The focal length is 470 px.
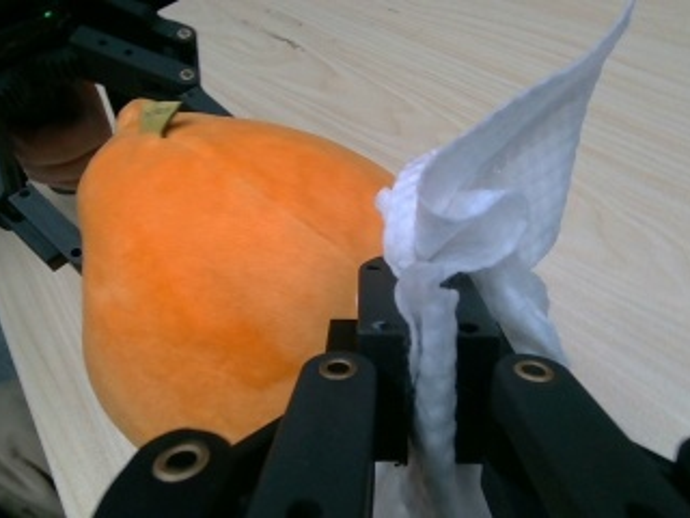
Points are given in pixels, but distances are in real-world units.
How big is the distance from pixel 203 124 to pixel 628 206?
193 millimetres

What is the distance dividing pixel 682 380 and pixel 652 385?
0.035ft

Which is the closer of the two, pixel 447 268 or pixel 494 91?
pixel 447 268

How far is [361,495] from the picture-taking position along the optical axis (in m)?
0.047

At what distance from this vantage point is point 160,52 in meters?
0.197

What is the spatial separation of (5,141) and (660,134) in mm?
294

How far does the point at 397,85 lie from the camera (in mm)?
313

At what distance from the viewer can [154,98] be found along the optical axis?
0.643 feet

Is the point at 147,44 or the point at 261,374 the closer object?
the point at 261,374

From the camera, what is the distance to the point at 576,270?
0.655ft

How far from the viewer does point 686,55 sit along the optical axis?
0.899 feet

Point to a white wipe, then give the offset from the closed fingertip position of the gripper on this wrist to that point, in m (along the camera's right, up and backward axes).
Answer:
[492, 203], offset (0.016, 0.019, 0.022)

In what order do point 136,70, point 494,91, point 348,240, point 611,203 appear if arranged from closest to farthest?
1. point 348,240
2. point 136,70
3. point 611,203
4. point 494,91

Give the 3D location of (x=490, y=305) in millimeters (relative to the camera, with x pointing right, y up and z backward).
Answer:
(29, -9, -93)

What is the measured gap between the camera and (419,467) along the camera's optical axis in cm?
7.8

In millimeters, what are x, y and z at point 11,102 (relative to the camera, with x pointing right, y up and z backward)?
(-124, 58, -177)

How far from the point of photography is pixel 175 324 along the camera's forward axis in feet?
0.372
